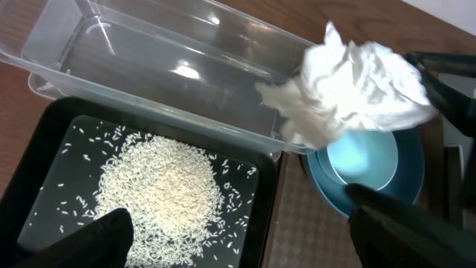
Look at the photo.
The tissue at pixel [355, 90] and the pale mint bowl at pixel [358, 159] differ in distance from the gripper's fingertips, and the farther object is the pale mint bowl.
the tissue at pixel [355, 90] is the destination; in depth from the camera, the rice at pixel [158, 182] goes closer
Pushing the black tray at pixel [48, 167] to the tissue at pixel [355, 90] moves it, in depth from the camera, closer
